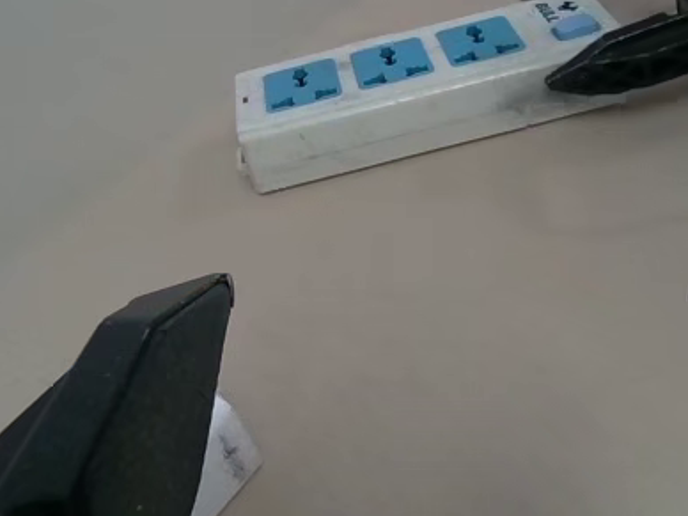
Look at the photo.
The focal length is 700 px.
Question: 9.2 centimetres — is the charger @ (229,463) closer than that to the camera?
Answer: No.

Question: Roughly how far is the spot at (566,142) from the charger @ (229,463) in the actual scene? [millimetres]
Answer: I get 193 millimetres.

